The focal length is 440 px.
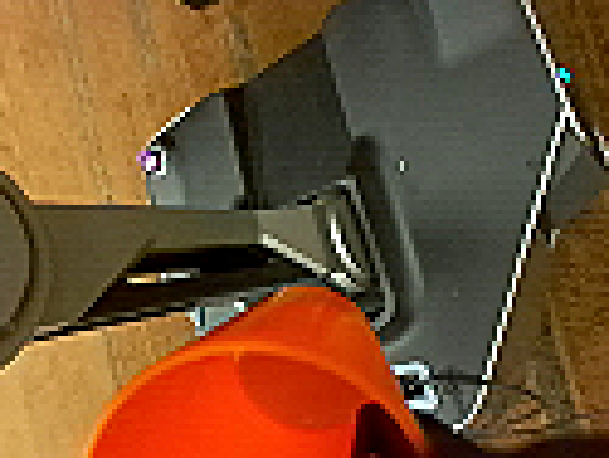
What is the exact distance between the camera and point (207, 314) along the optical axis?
701 millimetres

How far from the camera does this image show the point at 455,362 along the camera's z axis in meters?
0.458

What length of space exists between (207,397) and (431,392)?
0.370 meters

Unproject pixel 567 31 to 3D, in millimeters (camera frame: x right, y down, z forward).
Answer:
(396, -298, 642)

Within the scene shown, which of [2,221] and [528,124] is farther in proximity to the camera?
[528,124]

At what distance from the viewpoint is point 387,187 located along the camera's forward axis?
50.6cm

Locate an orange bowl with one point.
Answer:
(250, 377)

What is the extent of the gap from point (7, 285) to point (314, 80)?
502mm

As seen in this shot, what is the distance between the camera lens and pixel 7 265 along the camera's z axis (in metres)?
0.214

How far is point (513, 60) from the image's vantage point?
43.4 centimetres

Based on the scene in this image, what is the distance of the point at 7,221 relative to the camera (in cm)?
21.9

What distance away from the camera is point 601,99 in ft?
2.054

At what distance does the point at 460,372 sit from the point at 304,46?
1.615 ft

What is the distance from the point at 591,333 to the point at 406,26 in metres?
0.540

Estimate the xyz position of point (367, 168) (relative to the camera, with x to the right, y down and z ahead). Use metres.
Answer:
(0.075, -0.072, 0.516)

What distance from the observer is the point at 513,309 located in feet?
1.412

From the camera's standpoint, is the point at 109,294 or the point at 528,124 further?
the point at 528,124

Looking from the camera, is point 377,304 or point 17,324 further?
point 377,304
